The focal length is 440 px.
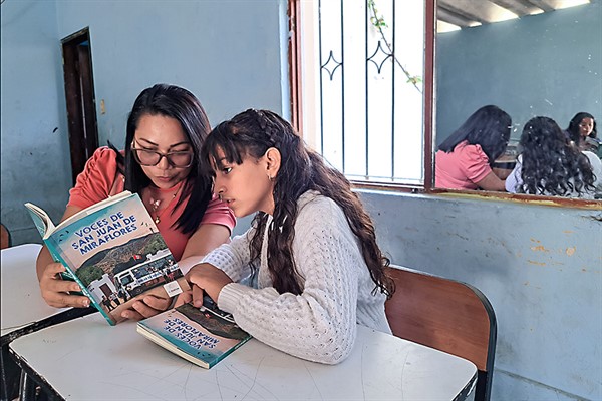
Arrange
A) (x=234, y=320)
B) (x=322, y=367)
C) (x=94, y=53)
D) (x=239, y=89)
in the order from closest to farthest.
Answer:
(x=322, y=367), (x=234, y=320), (x=239, y=89), (x=94, y=53)

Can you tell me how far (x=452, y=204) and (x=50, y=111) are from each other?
3.25 metres

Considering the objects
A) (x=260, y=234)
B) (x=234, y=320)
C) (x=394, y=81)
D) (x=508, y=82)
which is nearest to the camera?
(x=234, y=320)

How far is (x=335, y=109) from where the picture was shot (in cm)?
189

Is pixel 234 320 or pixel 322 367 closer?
pixel 322 367

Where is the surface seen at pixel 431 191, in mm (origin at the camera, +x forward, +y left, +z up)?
(1512, -446, 29)

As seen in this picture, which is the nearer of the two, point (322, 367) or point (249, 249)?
point (322, 367)

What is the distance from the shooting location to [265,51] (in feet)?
6.24

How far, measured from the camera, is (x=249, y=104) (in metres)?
2.03

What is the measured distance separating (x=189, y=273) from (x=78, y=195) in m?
0.57

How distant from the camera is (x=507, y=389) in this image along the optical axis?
1389 mm

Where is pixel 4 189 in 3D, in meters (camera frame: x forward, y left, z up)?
(3.53, 2.36, 0.08)

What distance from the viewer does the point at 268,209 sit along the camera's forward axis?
39.4 inches

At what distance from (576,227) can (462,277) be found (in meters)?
0.37

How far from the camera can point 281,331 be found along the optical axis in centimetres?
72

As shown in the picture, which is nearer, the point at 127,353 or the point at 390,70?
the point at 127,353

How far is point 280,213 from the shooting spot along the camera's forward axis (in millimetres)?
896

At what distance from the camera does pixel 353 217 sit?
885mm

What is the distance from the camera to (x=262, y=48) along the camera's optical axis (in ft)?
6.27

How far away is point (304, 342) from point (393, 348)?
16 cm

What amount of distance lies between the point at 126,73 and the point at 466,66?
214 centimetres

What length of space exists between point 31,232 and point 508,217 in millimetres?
3422

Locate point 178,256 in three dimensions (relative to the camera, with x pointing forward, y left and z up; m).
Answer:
(1.32, 0.36, -0.17)
